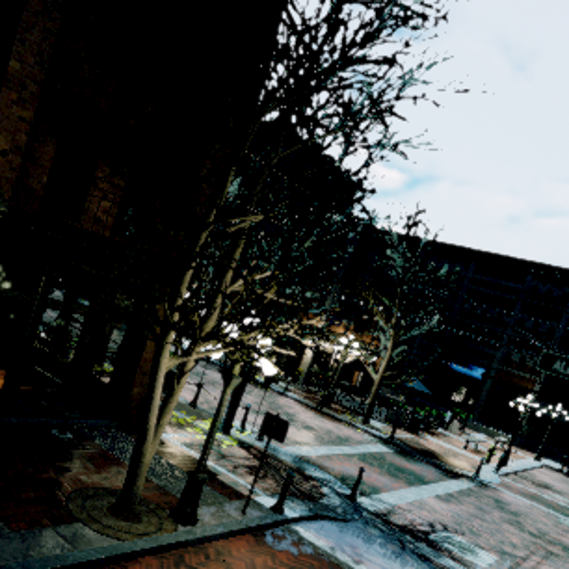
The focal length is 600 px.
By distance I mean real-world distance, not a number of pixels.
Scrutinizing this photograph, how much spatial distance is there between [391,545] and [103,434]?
6664 millimetres

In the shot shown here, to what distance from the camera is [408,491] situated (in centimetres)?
1800

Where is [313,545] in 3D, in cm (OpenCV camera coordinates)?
(53, 497, 1092)

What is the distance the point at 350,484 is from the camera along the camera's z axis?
647 inches

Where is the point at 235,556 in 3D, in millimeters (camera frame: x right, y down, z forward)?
(-802, 4458, 9220)

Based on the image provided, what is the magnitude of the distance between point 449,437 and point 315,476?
2001cm

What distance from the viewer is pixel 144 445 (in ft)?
28.9

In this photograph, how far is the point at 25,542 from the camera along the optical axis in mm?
7012

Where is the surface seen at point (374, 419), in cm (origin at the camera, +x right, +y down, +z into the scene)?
(446, 702, 3051)

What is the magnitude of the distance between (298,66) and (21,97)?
5200 millimetres

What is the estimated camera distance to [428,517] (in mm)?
15910

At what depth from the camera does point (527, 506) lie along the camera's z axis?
22362mm

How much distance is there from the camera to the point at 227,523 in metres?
10.1

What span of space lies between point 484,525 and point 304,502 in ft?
23.4

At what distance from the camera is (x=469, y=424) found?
4262 centimetres

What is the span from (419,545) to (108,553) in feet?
26.7

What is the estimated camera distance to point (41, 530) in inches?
293
